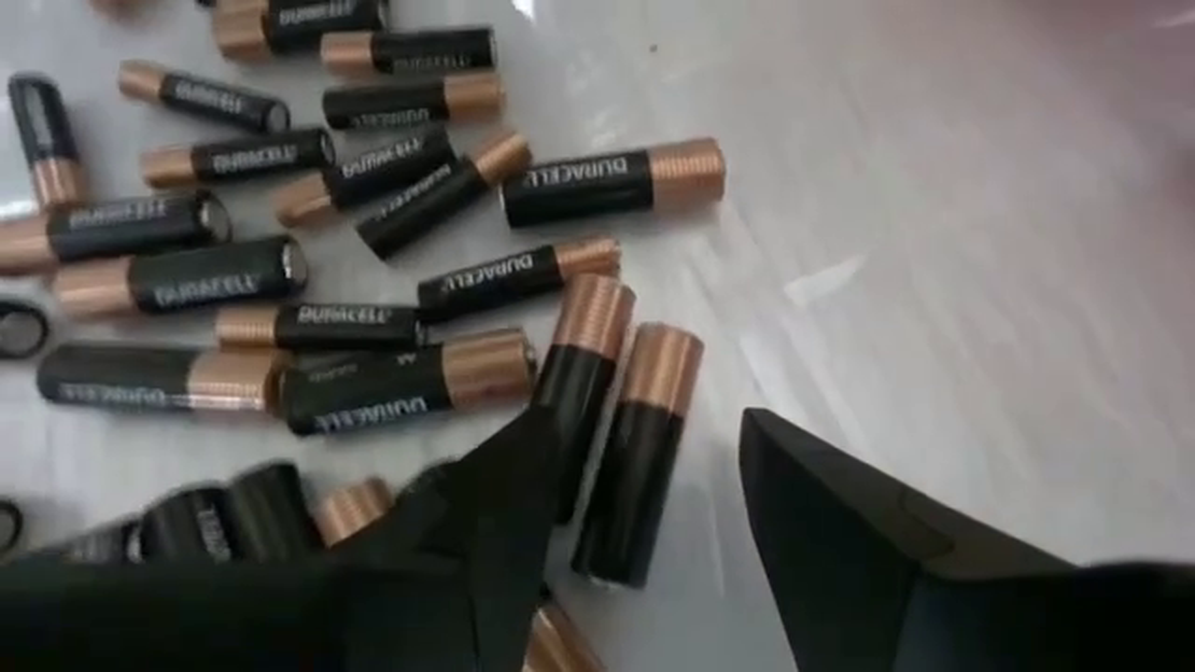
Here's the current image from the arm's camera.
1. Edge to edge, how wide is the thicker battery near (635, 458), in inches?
0.5 inches.
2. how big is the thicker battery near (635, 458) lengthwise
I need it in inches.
1.9 inches.
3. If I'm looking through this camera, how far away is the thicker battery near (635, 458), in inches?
4.3 inches.
